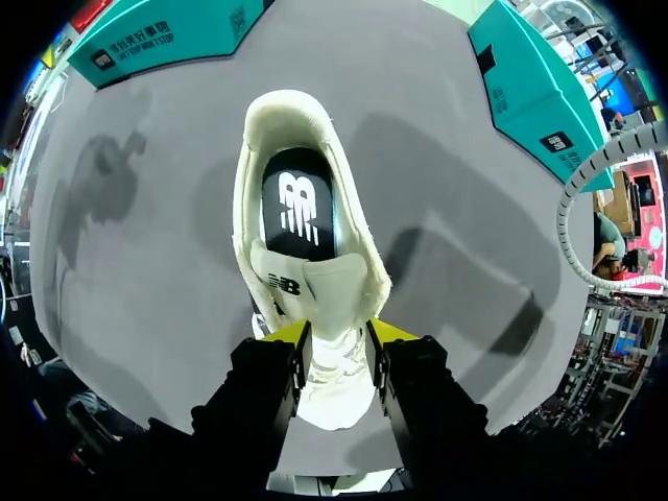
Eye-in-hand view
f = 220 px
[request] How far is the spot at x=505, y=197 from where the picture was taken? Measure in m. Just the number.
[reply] 0.253
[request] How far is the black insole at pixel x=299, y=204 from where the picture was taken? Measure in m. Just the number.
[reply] 0.168
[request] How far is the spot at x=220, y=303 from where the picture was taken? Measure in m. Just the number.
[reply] 0.198
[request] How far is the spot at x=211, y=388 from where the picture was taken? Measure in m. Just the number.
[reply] 0.190
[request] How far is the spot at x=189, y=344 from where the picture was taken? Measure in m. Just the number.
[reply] 0.189
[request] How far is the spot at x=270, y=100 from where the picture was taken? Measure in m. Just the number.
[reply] 0.092
